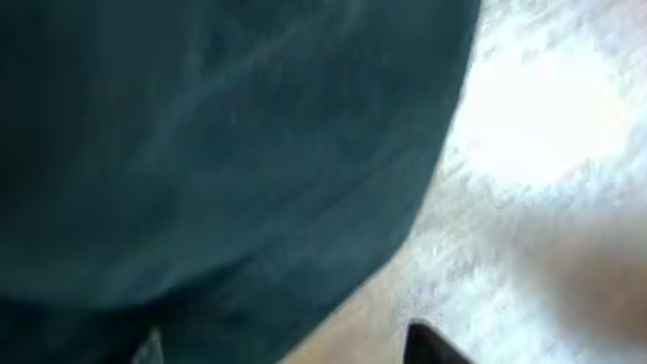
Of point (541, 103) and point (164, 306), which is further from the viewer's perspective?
point (541, 103)

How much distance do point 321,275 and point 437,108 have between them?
0.185 feet

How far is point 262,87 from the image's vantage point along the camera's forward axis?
12.6 cm

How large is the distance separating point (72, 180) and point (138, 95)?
0.076ft

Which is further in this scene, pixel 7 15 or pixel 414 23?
pixel 414 23

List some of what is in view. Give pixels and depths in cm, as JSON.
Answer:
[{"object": "cloth", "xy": [124, 100], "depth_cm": 11.2}]

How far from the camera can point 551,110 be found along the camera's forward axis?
16.5 cm

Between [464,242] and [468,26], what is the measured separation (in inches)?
2.49

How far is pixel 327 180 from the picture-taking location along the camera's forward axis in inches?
5.50

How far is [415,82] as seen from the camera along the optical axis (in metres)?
0.144

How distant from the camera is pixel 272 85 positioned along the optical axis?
0.127 meters

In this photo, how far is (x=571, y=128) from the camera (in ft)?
0.556

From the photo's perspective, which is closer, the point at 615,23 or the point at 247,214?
the point at 247,214

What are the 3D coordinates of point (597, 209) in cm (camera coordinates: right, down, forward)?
(9.0, 0.9, 18.1)

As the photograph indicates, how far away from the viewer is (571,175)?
0.173 metres

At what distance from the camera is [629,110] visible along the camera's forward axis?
17.7cm

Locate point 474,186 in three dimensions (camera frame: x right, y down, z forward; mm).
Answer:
(44, 1, 161)

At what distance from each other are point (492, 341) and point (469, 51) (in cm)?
9.4
